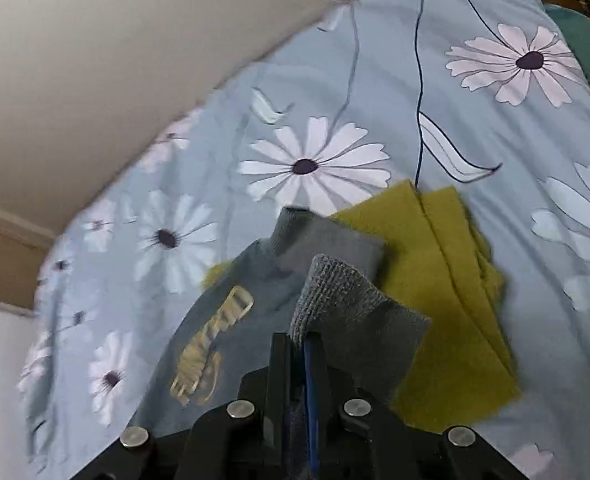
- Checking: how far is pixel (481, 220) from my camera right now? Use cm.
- 24.4 cm
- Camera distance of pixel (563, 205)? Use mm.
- 204 mm
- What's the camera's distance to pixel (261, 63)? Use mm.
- 485 mm
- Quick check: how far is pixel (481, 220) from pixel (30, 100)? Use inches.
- 80.9 in
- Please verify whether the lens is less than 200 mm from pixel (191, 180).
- Nope
